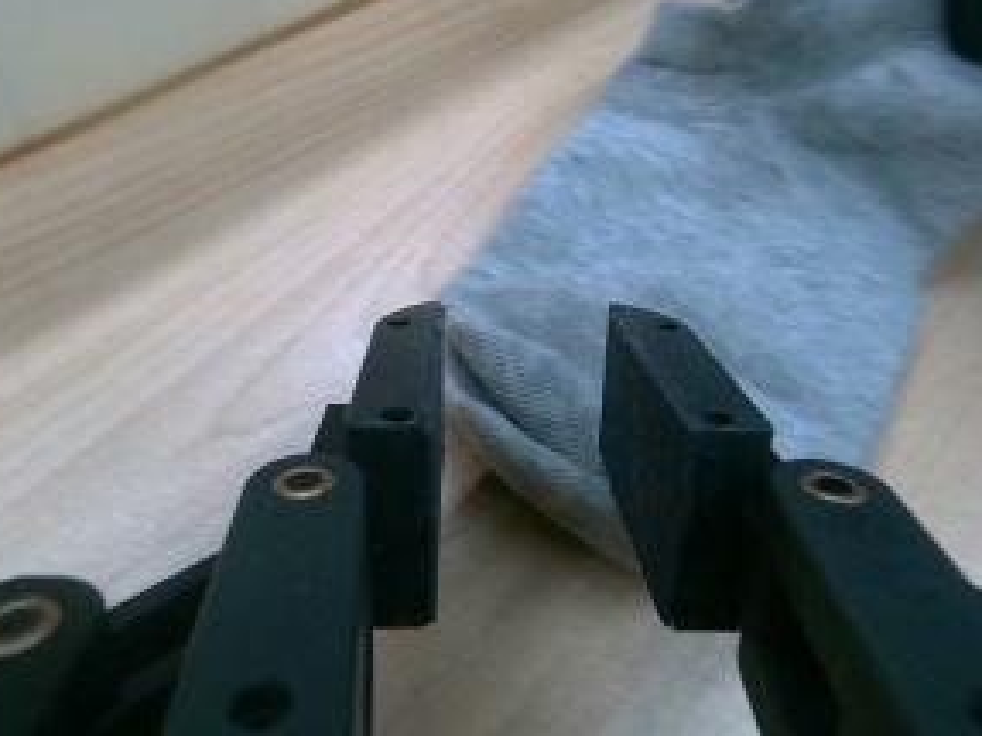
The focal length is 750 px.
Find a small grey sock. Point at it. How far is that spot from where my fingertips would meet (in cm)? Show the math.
Where the fingertips would meet: at (518, 375), depth ≈ 11.4 cm
Small grey sock: at (795, 148), depth ≈ 15.7 cm
Ahead = object depth − fingertip depth = 15.7 − 11.4 = 4.3 cm
Right of the fingertips ≈ 6.3 cm
Down from the fingertips ≈ -4.5 cm
Straight-line distance = √(ahead² + right² + down²) = √(4.3² + 6.3² + (-4.5)²) = 8.9 cm
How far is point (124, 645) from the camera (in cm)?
6.1
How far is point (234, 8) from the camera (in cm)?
16.4
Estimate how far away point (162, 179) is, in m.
0.15
